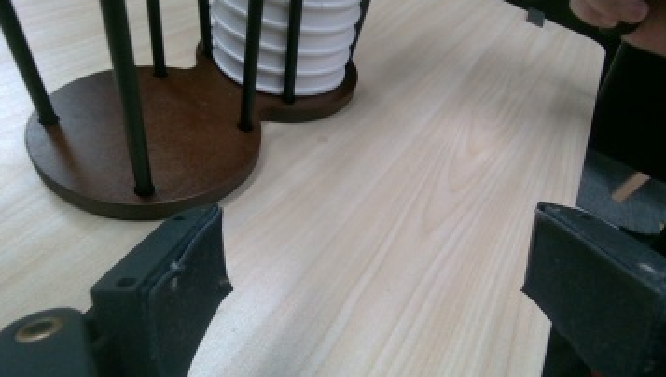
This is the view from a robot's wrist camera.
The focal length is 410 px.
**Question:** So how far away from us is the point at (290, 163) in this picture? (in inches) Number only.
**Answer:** 8.8

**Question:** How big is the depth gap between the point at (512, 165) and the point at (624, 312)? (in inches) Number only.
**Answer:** 8.0

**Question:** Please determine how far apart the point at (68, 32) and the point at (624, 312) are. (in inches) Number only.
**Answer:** 12.6

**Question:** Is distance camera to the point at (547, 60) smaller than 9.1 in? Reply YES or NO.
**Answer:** NO.

